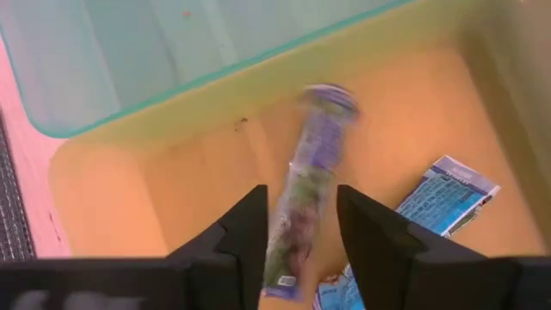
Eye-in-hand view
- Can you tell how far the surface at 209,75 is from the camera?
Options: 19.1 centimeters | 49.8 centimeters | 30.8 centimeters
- 19.1 centimeters
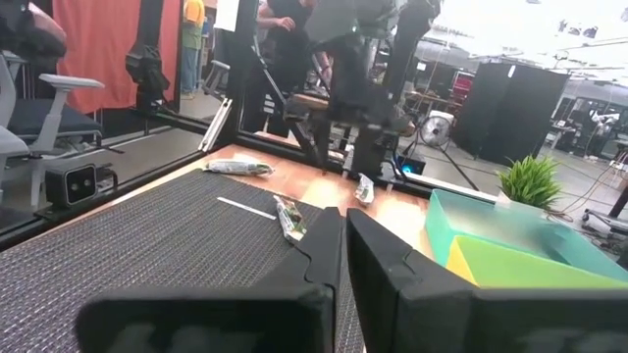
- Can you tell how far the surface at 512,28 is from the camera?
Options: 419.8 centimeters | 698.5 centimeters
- 419.8 centimeters
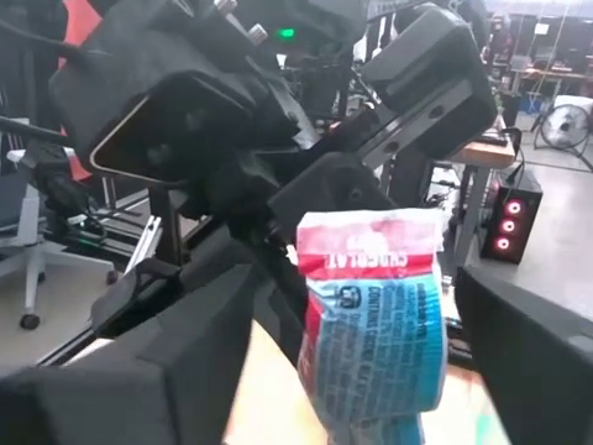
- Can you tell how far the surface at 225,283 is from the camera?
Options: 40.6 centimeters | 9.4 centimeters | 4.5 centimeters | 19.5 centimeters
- 9.4 centimeters
